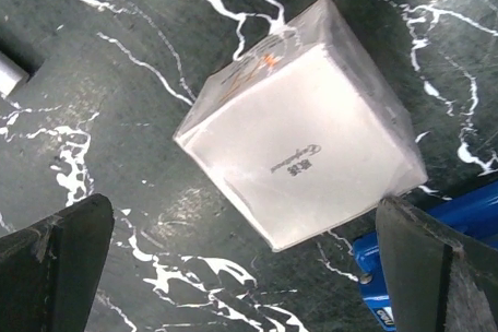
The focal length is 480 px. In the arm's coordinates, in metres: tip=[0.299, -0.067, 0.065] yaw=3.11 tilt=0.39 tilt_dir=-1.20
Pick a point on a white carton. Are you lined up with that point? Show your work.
White carton: at (295, 134)
Spot straight below the gripper: (243, 199)
Error right in the picture ≈ 0.016 m
Error up in the picture ≈ 0.025 m
Picture right, in the arm's axes = (cos(yaw), sin(yaw)) = (cos(3.11), sin(3.11)) = (-1.000, 0.032)
Picture up, in the arm's axes = (-sin(yaw), cos(yaw)) = (-0.032, -1.000)
Move = error right · picture right + error up · picture up = 0.016 · (-1.000, 0.032) + 0.025 · (-0.032, -1.000) = (-0.017, -0.024) m
Goal = tip + move = (0.299, -0.067) + (-0.017, -0.024) = (0.282, -0.091) m
Length of the move = √((-0.017)² + (-0.024)²) = 0.029 m
Lined up (within 0.02 m)? 0.029 ≥ 0.02, so no
